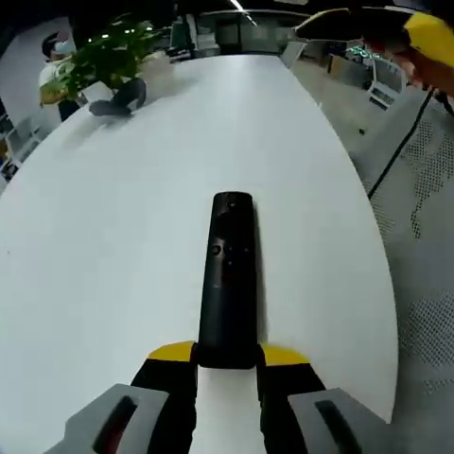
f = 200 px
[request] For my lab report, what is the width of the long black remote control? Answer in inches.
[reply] 1.3 inches.
